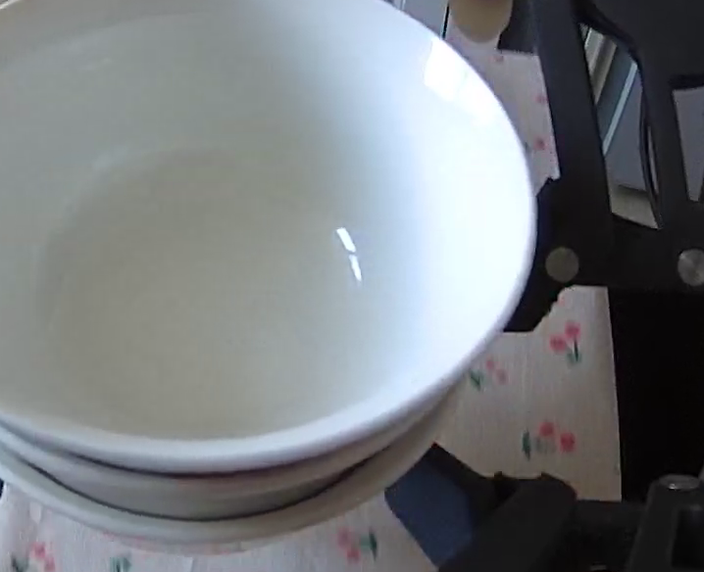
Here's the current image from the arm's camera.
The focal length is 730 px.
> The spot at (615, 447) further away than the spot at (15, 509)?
Yes
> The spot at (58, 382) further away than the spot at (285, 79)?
No
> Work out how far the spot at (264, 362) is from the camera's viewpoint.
The distance from the camera to the spot at (264, 362) is 135 mm.
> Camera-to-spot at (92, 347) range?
Seen from the camera, the spot at (92, 347) lies at a depth of 131 mm.
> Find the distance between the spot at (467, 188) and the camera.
The camera is separated from the spot at (467, 188) by 126 mm.
